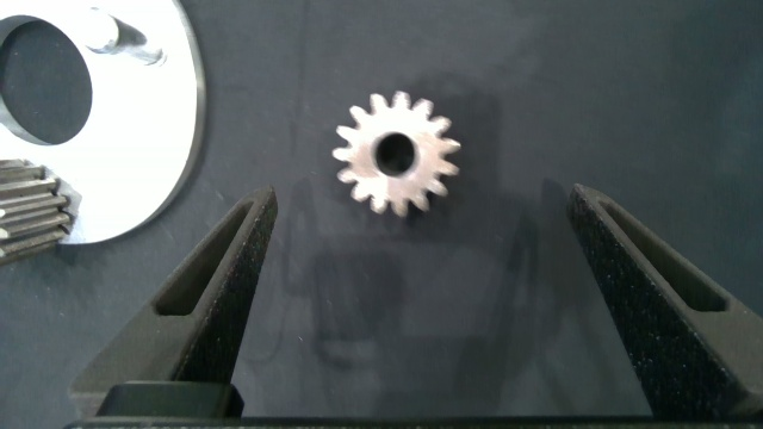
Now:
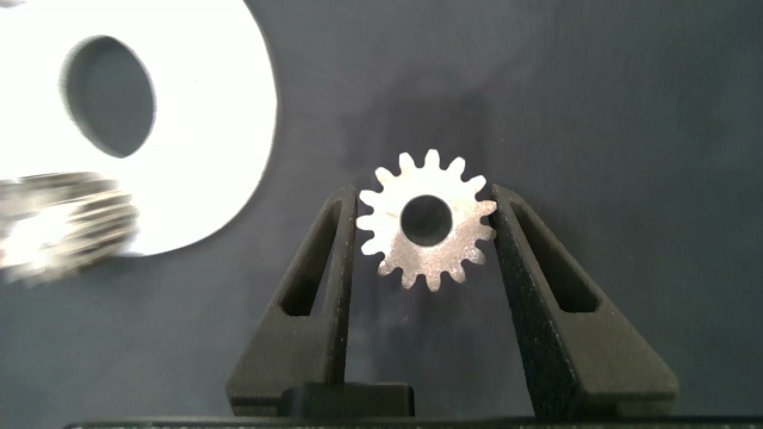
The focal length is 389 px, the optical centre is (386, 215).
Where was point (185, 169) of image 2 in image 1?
[118, 152]
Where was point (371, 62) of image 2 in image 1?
[297, 32]
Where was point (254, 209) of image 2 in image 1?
[193, 191]
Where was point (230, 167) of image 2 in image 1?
[163, 147]
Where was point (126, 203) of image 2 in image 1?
[61, 190]
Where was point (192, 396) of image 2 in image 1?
hidden
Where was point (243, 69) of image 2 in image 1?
[167, 45]
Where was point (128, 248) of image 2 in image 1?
[69, 237]
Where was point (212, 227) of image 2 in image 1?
[150, 210]
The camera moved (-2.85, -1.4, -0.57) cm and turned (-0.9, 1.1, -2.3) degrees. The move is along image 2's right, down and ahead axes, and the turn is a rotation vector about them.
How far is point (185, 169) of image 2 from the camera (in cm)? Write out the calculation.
In image 1: (118, 152)
Lens distortion: small
Corrected for the turn = (118, 152) rotated by (0.9, -1.1, 2.3) degrees = (109, 134)
Parallax in x = 109 - 185 = -76 px
Pixels from centre = 109 - 386 = -277 px
Depth = (focal length × move right - pixels from centre × move ahead) / parallax = (389 × (-2.85) - (-277) × (-0.57)) / (-76) = (-1108.65 - 157.89) / (-76) = -1266.54 / (-76) = 16.7 cm
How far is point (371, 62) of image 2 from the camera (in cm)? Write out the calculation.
In image 1: (297, 32)
Lens distortion: small
Corrected for the turn = (297, 32) rotated by (0.9, -1.1, 2.3) degrees = (296, 20)
Parallax in x = 296 - 371 = -75 px
Pixels from centre = 296 - 386 = -90 px
Depth = (focal length × move right - pixels from centre × move ahead) / parallax = (389 × (-2.85) - (-90) × (-0.57)) / (-75) = (-1108.65 - 51.3) / (-75) = -1159.95 / (-75) = 15.5 cm
